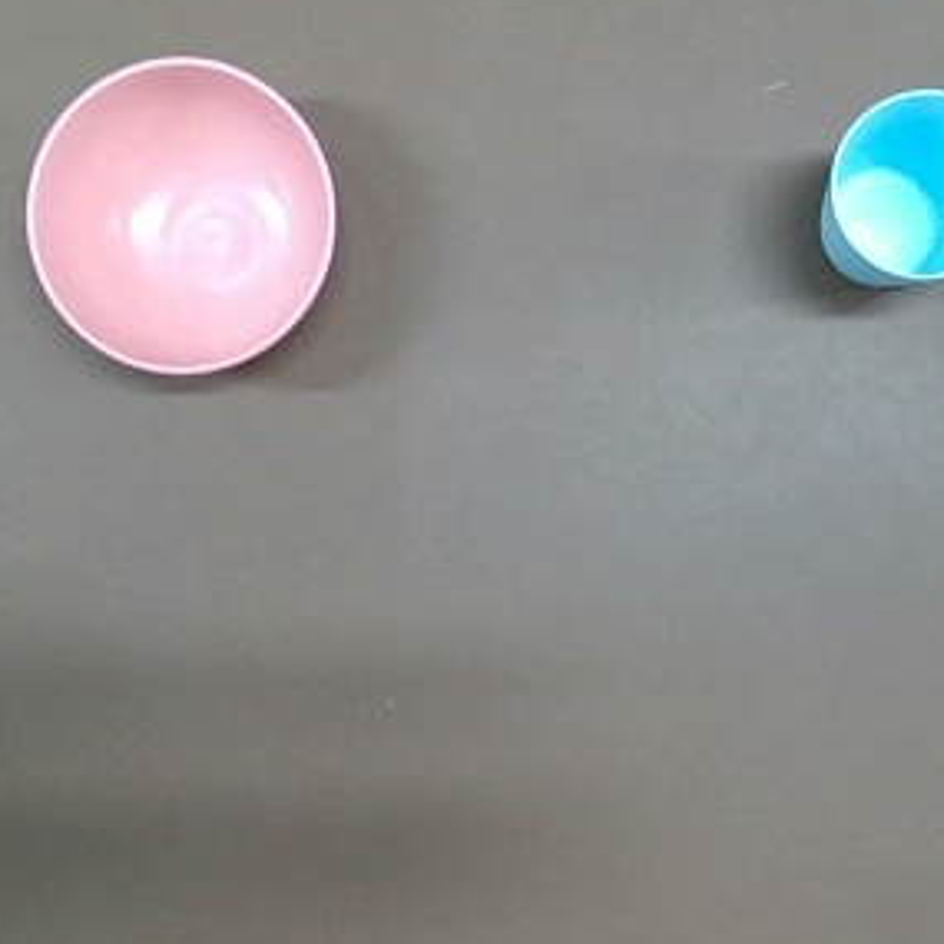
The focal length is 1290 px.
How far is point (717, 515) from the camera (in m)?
0.60
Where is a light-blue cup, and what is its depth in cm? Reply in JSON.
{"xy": [922, 200], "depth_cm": 58.3}
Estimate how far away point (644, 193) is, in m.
0.59
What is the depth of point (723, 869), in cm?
61.2
